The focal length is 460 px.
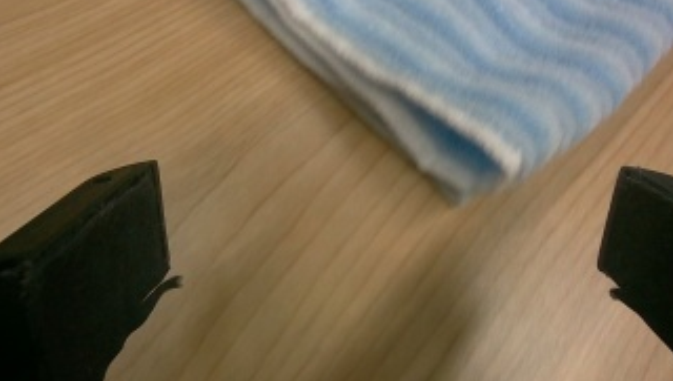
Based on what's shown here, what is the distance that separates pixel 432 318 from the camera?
125 mm

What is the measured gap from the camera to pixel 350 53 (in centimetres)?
13.7

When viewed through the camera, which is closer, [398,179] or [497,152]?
[497,152]

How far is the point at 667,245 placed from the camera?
2.91 inches

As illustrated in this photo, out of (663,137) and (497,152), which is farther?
(663,137)

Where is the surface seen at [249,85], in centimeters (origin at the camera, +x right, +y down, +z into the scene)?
(-2.8, -3.4, 14.5)

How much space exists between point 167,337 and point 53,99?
0.262 feet

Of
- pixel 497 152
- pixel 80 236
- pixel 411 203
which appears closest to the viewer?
pixel 80 236

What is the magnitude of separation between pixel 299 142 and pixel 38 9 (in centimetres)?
9.8

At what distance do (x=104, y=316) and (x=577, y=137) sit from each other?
12.6 centimetres

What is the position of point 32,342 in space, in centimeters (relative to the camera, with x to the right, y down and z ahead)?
(-3.8, 1.9, 5.7)

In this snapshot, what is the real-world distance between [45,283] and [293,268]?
0.073 m

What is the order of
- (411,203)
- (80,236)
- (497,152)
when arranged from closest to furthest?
(80,236) → (497,152) → (411,203)

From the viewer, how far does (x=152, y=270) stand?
0.083 meters

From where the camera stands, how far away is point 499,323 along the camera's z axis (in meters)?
0.126

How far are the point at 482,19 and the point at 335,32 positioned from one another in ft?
0.174

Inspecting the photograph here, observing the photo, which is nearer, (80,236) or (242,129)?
(80,236)

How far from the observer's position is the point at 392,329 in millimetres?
123

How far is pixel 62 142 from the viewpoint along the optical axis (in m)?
0.132

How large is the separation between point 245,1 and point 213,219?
0.249ft

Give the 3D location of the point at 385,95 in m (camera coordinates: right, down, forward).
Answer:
(0.014, -0.028, 0.132)

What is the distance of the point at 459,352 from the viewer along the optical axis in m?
0.122

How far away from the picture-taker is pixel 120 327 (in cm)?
7.5
